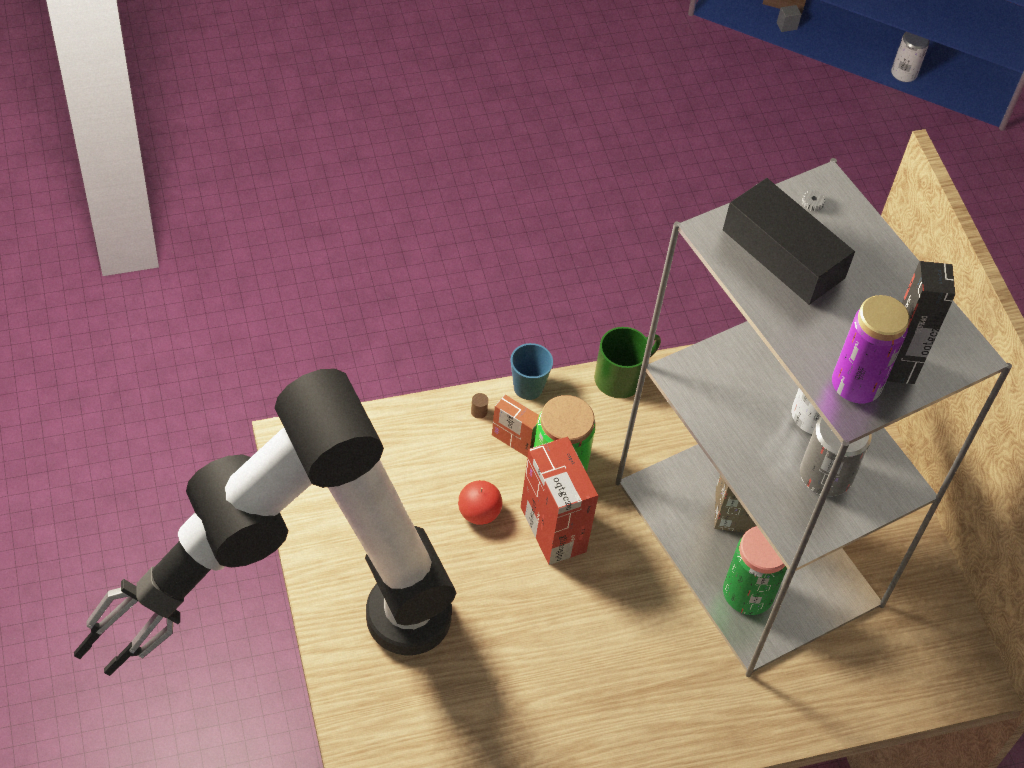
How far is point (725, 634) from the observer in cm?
256.6

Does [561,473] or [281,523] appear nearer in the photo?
[281,523]

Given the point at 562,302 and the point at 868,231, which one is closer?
the point at 868,231

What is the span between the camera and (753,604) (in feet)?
8.378

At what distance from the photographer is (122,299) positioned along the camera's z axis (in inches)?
149.16

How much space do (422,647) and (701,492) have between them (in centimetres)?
51.5

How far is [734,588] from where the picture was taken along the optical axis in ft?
8.361

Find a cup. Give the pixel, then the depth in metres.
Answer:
(530, 370), 2.802 metres

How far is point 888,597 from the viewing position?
2591mm

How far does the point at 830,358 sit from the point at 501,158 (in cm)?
210.9

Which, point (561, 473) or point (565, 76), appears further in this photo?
point (565, 76)

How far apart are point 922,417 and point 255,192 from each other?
1842 mm

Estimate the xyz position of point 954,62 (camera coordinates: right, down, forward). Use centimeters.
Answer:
(111.7, -81.2, 437.7)

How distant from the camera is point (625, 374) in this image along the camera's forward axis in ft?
9.015

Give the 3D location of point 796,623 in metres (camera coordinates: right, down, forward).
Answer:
(0.424, 0.357, 2.585)

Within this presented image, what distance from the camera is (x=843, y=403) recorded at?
2053mm

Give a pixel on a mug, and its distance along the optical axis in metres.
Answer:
(621, 361), 2.841 metres

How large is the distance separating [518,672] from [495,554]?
197 millimetres

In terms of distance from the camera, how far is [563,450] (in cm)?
253.9
